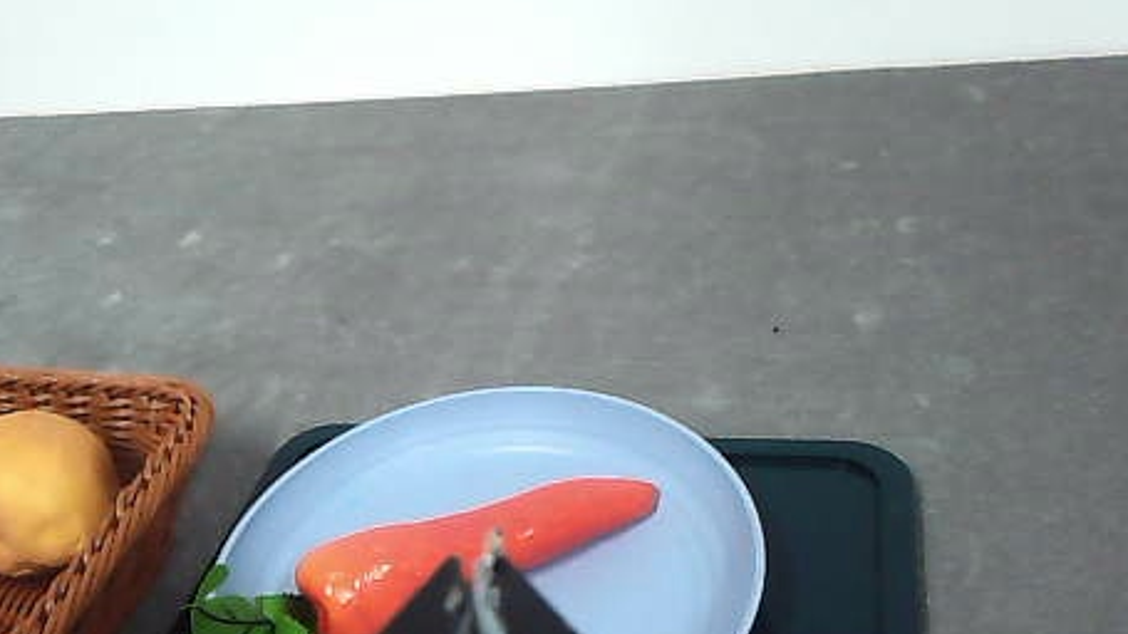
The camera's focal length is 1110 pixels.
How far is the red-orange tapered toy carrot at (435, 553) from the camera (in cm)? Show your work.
Actual size ≈ 11.3 cm
Edges: (316, 610), (594, 478)
Apparent size = √((594 − 316)² + (610 − 478)²) = 308 px
Distance from the camera = focal length × actual size ÷ apparent size = 1110 × 11.3 ÷ 308 = 40.7 cm
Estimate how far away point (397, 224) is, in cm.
66.3
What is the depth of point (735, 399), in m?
0.48
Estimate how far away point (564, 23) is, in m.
0.75
